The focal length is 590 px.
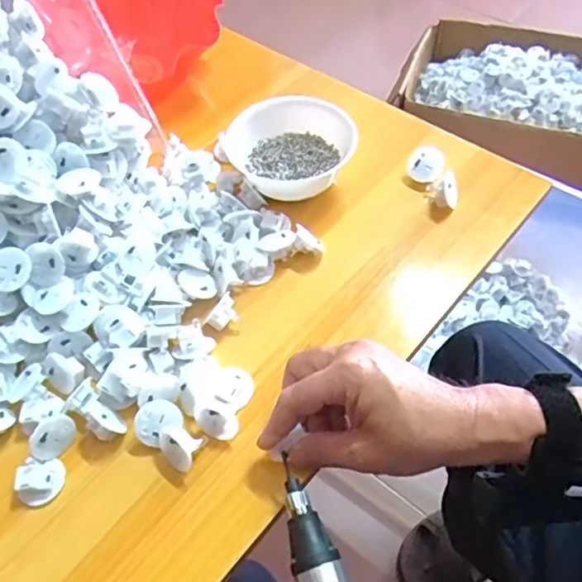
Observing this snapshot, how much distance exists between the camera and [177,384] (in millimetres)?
430

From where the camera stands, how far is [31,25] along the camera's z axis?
476 millimetres

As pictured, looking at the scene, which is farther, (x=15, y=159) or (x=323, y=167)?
(x=323, y=167)

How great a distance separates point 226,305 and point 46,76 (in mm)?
233

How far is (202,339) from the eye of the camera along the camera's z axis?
46.1 cm

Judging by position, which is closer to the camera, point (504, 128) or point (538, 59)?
point (504, 128)

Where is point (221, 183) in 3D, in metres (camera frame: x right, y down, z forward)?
(-0.064, -0.099, 0.545)

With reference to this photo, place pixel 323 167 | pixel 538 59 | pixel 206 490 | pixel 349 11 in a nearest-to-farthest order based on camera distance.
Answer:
pixel 206 490
pixel 323 167
pixel 538 59
pixel 349 11

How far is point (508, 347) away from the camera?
578mm

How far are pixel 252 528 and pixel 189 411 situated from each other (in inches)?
3.65

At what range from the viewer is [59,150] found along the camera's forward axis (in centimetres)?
47.2

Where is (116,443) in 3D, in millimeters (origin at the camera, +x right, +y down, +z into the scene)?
(-126, 110, 425)

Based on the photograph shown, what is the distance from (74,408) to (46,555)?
3.79 inches

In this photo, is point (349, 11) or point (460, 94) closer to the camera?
point (460, 94)

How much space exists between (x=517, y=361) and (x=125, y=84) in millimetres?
430

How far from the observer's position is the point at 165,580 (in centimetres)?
37.1

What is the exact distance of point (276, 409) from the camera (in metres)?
0.383

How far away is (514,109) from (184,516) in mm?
999

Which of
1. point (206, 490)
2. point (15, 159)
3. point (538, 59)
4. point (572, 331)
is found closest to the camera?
point (206, 490)

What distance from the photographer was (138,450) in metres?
0.423

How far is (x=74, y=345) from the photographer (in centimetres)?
45.4

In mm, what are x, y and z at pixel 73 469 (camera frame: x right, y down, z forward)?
(-153, 126, 418)

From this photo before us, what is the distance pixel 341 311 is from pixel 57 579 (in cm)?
27.6
